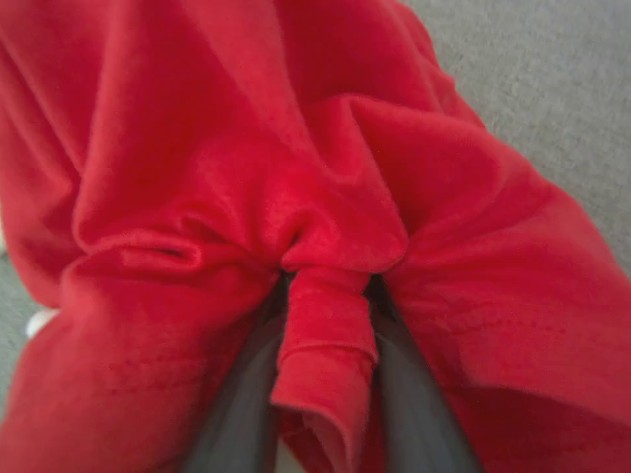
> If I'm looking through this camera, how far away is pixel (538, 153)? Give it in centimetres. Round it.
13
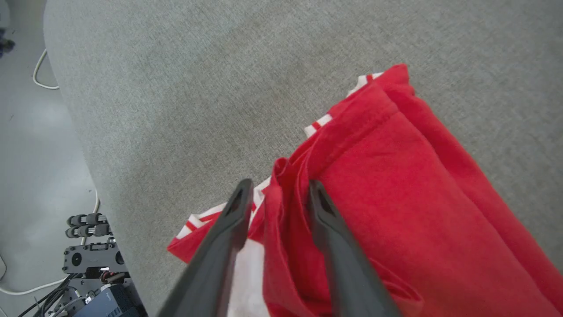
> If I'm looking through this camera, how far away is pixel (491, 73)? Give it in centimetres. Round it.
13
